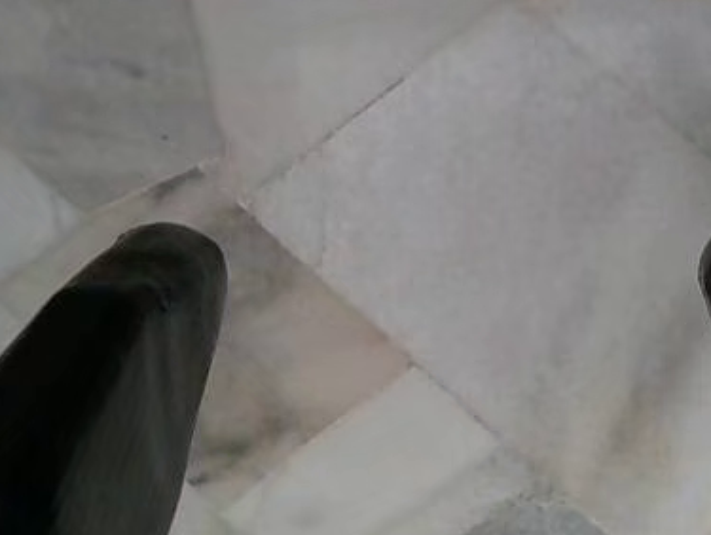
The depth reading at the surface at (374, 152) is 0.708 meters.
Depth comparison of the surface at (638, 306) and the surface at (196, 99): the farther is the surface at (196, 99).
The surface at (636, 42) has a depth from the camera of 0.601 meters.
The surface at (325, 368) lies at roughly 0.791 meters from the camera.
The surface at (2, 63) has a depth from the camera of 0.853 meters.
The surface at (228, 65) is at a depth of 0.743 meters.
